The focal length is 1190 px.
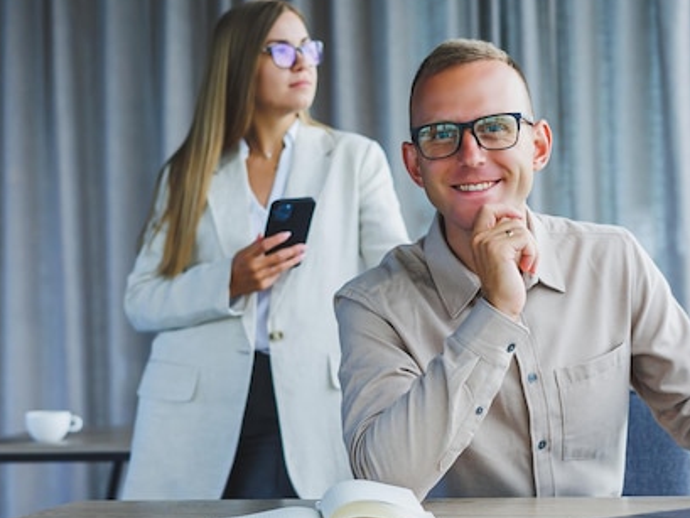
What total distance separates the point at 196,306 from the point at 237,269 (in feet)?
0.44

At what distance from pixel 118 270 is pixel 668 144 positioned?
1.83m

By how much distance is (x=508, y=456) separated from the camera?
1.60m

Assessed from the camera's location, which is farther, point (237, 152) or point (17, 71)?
point (17, 71)

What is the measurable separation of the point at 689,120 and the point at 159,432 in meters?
1.93

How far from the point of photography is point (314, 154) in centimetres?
269

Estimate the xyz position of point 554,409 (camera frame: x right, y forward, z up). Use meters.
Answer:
(0.28, 1.59, -0.20)

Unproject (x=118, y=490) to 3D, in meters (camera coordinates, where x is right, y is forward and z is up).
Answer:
(-0.72, 3.83, -0.74)

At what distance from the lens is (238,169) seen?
2.70 m

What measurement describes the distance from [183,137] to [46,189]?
0.52 m

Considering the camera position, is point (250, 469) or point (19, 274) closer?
point (250, 469)

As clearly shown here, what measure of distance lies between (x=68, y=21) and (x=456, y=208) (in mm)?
2765

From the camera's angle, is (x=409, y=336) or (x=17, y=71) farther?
(x=17, y=71)

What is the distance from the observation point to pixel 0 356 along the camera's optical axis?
4.03 metres

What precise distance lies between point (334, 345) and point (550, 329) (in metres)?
1.01

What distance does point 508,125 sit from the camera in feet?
5.27

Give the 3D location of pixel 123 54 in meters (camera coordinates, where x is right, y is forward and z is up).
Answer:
(-0.74, 4.03, 0.69)

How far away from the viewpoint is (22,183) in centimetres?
407

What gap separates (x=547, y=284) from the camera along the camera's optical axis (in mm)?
1668

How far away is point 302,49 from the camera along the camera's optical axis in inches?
106

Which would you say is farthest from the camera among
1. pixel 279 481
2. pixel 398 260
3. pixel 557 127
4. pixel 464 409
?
pixel 557 127

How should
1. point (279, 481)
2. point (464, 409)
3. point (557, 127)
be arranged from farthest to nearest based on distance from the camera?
point (557, 127)
point (279, 481)
point (464, 409)

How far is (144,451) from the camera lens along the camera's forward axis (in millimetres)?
2645
